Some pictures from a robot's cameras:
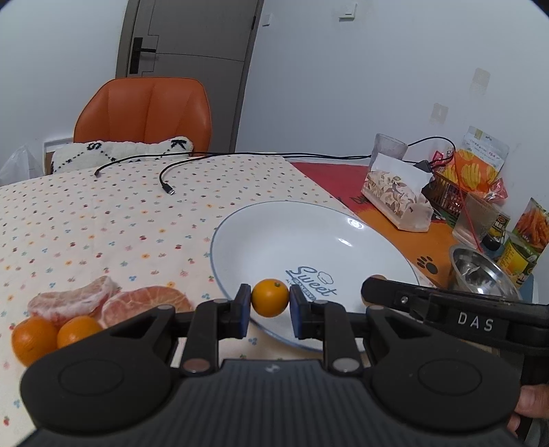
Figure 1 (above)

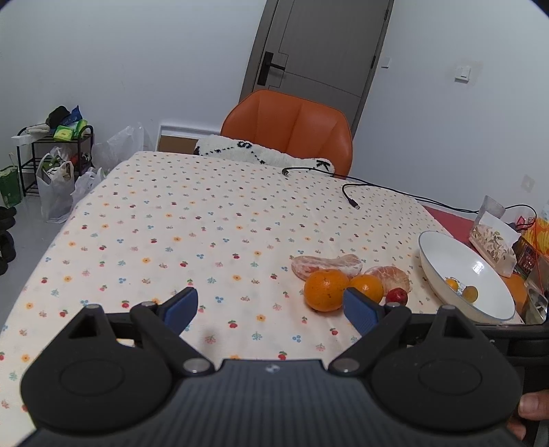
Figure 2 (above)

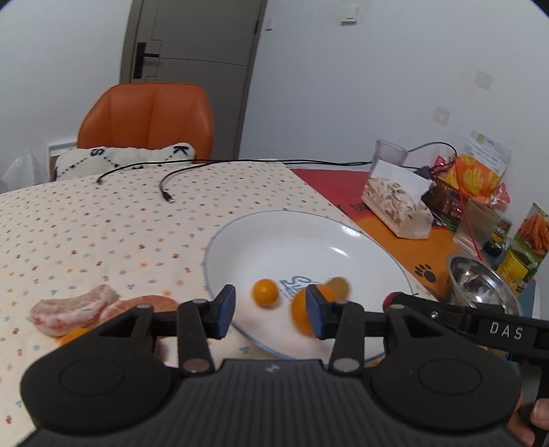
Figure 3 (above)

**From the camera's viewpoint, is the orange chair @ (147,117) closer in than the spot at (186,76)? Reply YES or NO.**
YES.

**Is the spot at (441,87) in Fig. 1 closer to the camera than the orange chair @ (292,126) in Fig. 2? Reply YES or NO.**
YES.

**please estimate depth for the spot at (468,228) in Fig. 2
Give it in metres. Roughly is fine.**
0.62 m.

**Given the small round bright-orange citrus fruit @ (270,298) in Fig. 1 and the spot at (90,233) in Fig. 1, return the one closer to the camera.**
The small round bright-orange citrus fruit @ (270,298) in Fig. 1.

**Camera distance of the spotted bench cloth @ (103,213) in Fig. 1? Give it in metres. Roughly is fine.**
0.28 m.

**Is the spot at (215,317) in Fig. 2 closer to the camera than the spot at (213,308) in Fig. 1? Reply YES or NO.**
NO.

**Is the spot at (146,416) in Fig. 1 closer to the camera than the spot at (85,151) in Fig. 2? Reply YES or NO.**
YES.

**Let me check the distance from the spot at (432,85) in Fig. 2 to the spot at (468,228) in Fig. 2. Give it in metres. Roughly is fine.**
0.91 m.

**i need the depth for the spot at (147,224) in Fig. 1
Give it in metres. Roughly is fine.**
0.28 m.

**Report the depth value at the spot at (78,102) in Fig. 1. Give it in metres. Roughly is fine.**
1.05 m.

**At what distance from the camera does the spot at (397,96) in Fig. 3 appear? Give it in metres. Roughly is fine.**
0.74 m.

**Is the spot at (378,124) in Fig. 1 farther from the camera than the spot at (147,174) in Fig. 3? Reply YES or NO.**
YES.

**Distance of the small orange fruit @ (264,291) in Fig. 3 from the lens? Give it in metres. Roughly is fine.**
0.22 m.

